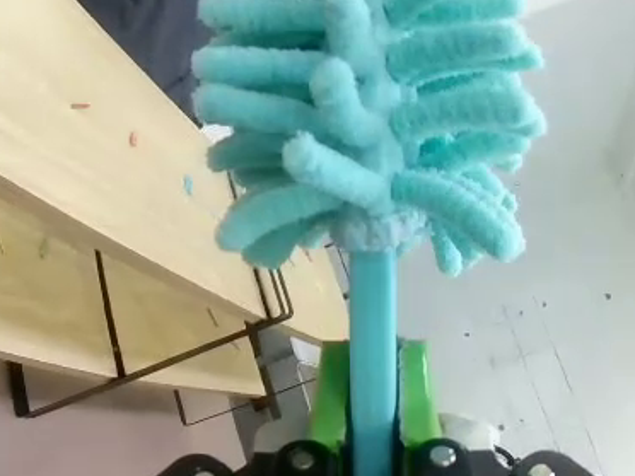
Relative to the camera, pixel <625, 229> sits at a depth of 3289 millimeters.
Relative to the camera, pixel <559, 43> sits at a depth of 2447 millimeters.
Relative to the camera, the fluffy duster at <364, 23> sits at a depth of 103 millimeters.
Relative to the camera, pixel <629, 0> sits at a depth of 2220 millimeters.
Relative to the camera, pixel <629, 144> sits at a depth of 3001 millimeters.
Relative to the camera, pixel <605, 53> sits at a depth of 2498 millimeters.
